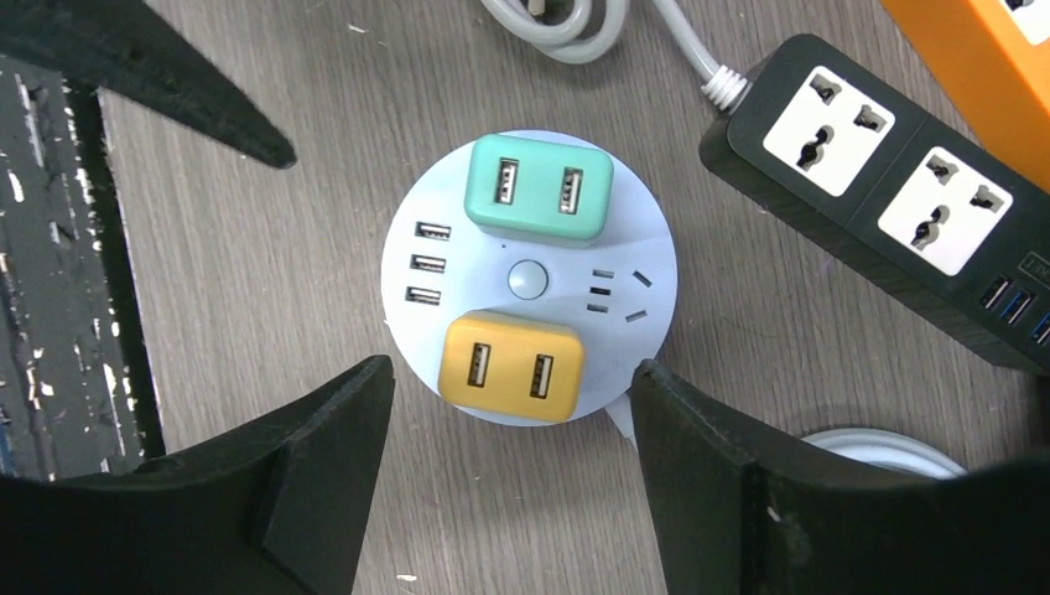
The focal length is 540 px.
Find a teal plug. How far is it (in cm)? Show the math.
Position in the image: (538, 182)
Endpoints: (468, 181), (608, 201)
Apparent size = √((608 − 468)² + (201 − 181)²) = 141 px
Actual size ≈ 3.9 cm
Depth = focal length × actual size ÷ apparent size = 540 × 3.9 ÷ 141 = 14.9 cm
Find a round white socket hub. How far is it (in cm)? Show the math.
Position in the image: (599, 288)
Endpoints: (382, 267), (675, 295)
Apparent size = √((675 − 382)² + (295 − 267)²) = 294 px
Actual size ≈ 10.7 cm
Depth = focal length × actual size ÷ apparent size = 540 × 10.7 ÷ 294 = 19.7 cm
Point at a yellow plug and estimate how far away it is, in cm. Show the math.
Position in the image: (511, 358)
Endpoints: (444, 353), (581, 378)
Apparent size = √((581 − 444)² + (378 − 353)²) = 139 px
Actual size ≈ 3.9 cm
Depth = focal length × actual size ÷ apparent size = 540 × 3.9 ÷ 139 = 15.2 cm
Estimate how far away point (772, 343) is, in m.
0.220
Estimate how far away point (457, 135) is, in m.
0.222
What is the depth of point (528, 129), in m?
0.220
